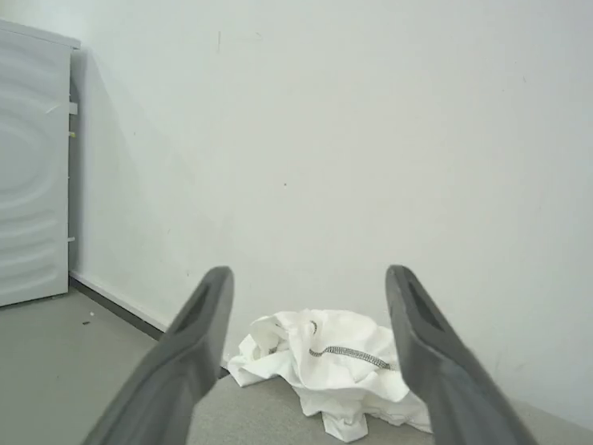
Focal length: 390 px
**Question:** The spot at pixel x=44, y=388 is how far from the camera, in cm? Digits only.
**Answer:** 101.2

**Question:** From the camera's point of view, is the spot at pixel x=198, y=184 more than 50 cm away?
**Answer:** Yes.

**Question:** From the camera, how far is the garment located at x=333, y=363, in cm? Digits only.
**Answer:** 42.9

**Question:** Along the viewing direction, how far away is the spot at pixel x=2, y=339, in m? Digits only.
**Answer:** 1.216

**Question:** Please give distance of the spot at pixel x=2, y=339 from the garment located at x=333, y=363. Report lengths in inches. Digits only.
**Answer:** 48.3

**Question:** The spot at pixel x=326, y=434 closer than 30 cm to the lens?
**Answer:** No.

